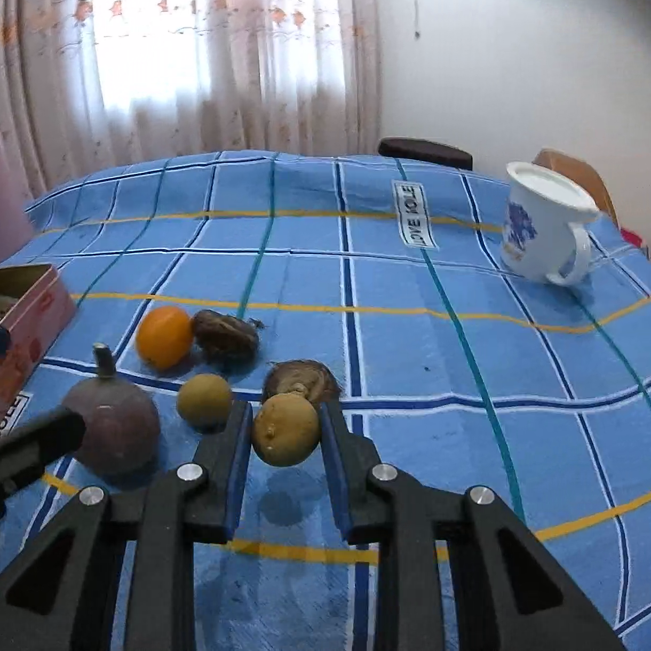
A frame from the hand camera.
**To tow the small greenish-brown fruit at x=286, y=428 over to the orange at x=165, y=334, which way should the robot drag it, right or left? Answer in JSON.**
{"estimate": "left"}

**If an object at the centre and the dark wrinkled fruit at x=227, y=339 were listed from left to right, would the dark wrinkled fruit at x=227, y=339 be listed before or after the centre object? Answer in JSON.**
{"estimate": "before"}

**Someone sees this photo directly on a screen. Which half, left or right, should they look at to find the orange at x=165, y=334? Answer in JSON.**
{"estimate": "left"}

**Were the dark wrinkled fruit at x=227, y=339 exchanged with an item placed at the very middle of the picture, in which direction, right or left, would the item be carried? Answer in JSON.**
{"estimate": "left"}

**Suppose a radar at the camera lens pinged once. Would the echo off the small greenish-brown fruit at x=286, y=428 arrive before the echo off the dark wrinkled fruit at x=227, y=339? Answer in JSON.**
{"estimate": "yes"}

